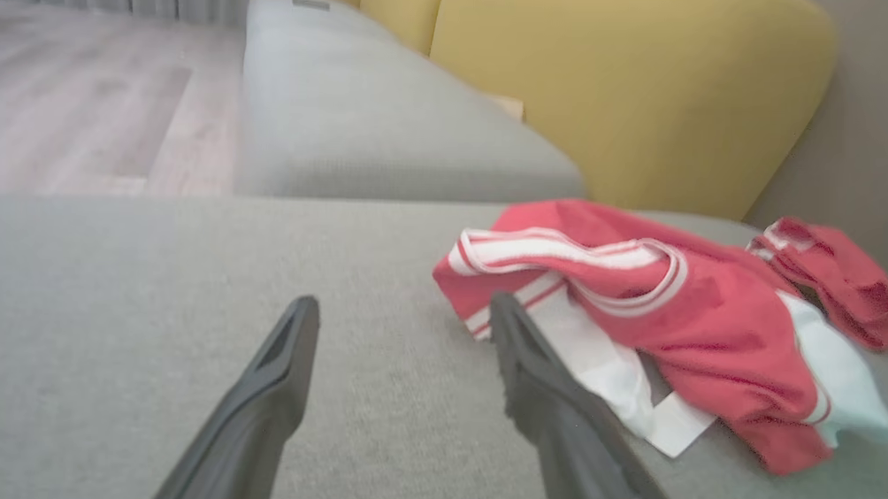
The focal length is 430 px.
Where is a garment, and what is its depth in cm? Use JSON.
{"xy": [675, 291], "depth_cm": 25.8}
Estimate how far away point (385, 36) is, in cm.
154.1
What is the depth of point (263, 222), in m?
0.353
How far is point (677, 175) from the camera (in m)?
0.714
